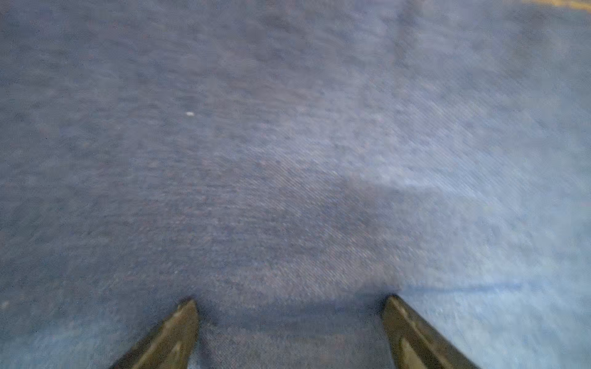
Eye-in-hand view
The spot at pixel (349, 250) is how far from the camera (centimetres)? Approx. 10.0 centimetres.
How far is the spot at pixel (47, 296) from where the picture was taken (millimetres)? Approx. 98 millimetres.
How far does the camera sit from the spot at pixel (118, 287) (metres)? Approx. 0.098 metres.
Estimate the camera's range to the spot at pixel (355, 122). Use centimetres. Approx. 9.8 centimetres.
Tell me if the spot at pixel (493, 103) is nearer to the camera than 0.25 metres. Yes.
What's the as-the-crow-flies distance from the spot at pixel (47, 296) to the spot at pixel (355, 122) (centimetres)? Approx. 16.5 centimetres.
